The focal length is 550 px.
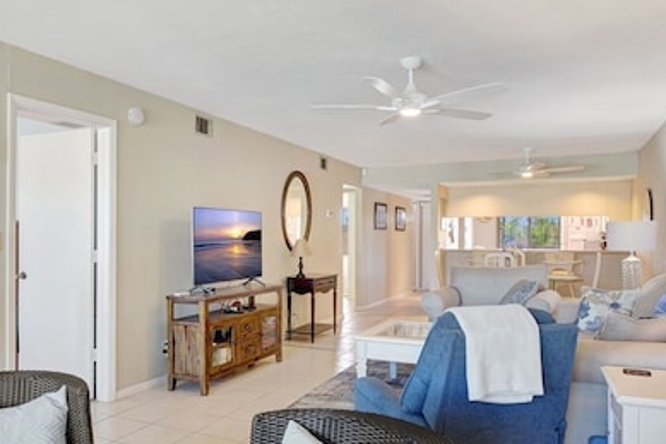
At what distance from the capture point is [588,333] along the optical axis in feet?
11.3

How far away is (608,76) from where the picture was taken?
13.9 ft

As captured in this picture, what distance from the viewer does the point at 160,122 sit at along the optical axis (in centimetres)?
460

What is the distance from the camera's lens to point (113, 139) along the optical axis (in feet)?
13.5

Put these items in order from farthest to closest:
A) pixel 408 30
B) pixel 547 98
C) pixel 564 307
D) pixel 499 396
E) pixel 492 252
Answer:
pixel 492 252 > pixel 547 98 > pixel 564 307 > pixel 408 30 > pixel 499 396

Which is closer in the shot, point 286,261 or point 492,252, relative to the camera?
point 286,261

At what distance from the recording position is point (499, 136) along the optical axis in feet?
21.3

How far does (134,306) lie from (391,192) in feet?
24.9

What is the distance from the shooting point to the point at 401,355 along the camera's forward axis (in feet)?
12.4

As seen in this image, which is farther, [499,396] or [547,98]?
[547,98]

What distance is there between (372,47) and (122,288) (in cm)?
257

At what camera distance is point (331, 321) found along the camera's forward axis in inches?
311

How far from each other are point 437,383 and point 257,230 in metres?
3.65

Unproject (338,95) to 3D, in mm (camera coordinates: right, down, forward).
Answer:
(31, -1047, 4629)

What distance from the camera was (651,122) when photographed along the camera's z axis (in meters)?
5.88

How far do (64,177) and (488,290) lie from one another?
3987mm

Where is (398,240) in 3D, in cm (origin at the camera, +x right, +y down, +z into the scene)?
(133, 40, 1165)

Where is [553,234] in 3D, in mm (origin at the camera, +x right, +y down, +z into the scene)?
(3865, 220, 10101)

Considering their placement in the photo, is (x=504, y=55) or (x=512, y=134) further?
(x=512, y=134)

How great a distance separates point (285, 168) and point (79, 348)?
339 cm

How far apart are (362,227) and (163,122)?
5242mm

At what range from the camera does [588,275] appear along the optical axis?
29.8 feet

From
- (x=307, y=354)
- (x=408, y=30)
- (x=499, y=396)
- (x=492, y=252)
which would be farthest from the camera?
(x=492, y=252)
